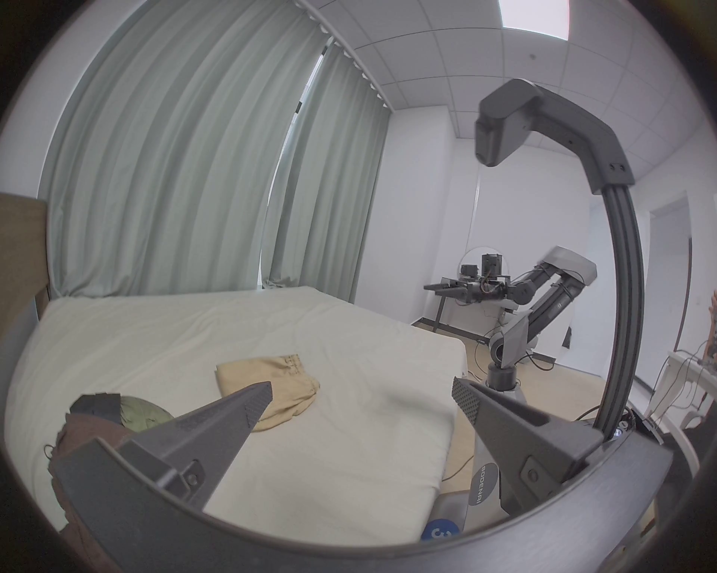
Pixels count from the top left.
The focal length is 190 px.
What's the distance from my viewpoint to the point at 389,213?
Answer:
Around 230.1 centimeters
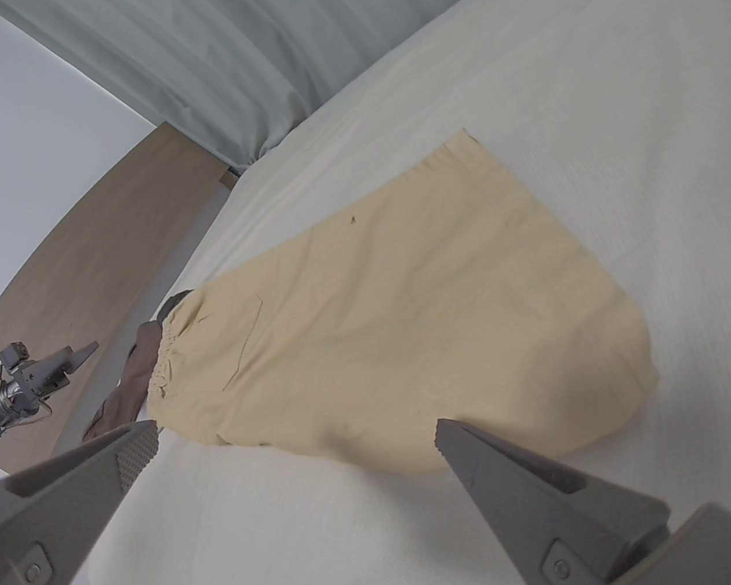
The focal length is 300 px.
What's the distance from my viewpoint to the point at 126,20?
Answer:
Around 65.7 centimeters
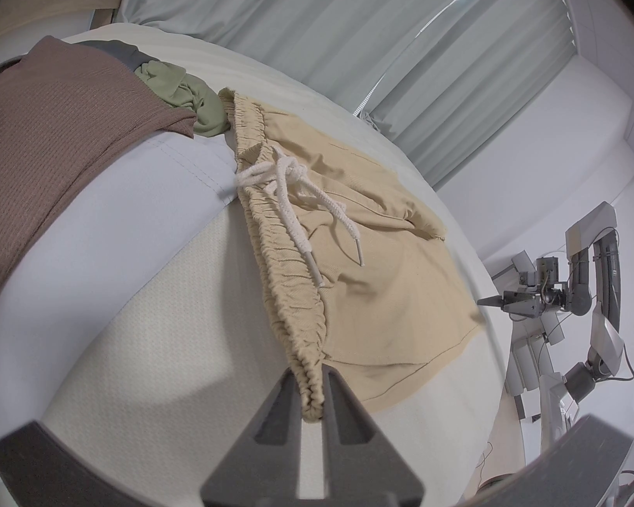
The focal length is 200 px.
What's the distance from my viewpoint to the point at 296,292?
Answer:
Around 9.3 centimeters
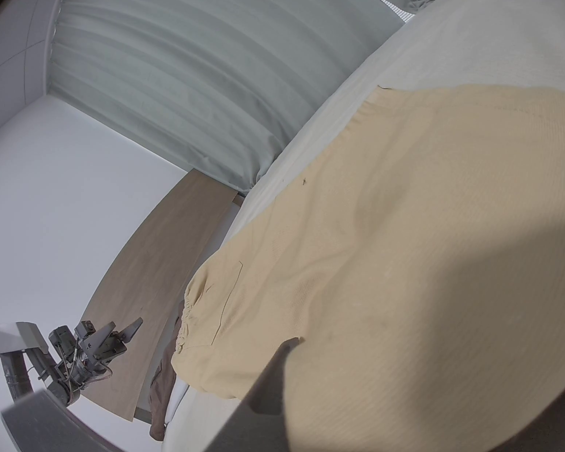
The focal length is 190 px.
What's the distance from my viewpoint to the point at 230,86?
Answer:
Around 94.0 centimeters
